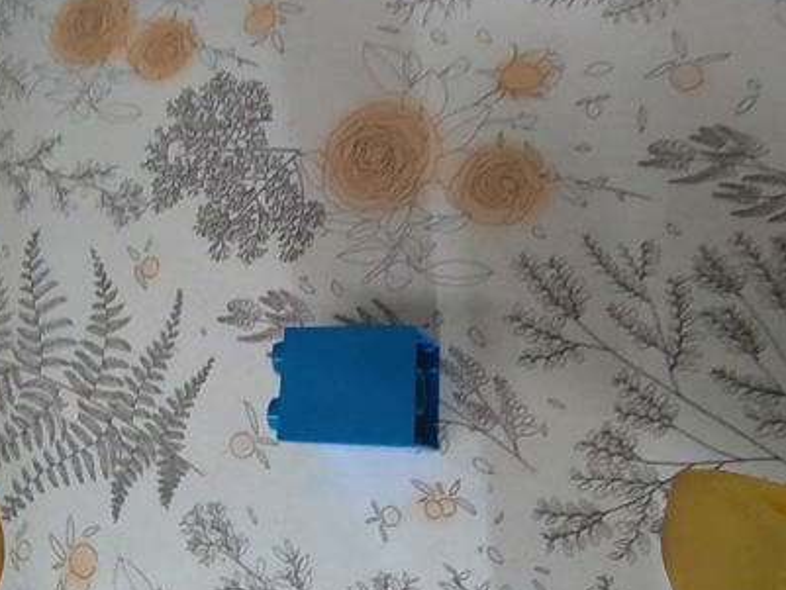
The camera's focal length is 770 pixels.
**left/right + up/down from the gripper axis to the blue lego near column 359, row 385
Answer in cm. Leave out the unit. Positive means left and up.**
[-0.9, -5.4]

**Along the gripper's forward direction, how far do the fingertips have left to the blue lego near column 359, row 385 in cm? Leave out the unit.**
9.7

